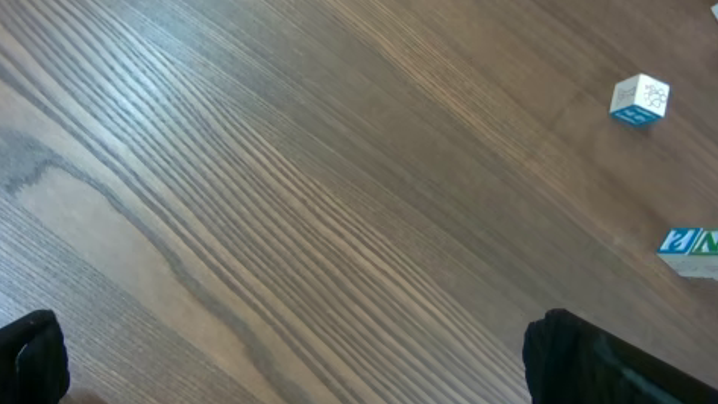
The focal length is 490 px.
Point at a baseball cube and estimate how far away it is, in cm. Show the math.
Location: (641, 93)
Edge pixels: (635, 125), (644, 75)
Size in the image = sqrt((644 - 635)**2 + (125 - 75)**2) = 51 px
Actual size ~ 4.5 cm
Distance = focal length * actual size / size in the image = 490 * 4.5 / 51 = 43.2 cm
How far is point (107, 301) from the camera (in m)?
0.348
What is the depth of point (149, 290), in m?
0.354
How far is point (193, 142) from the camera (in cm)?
37.8
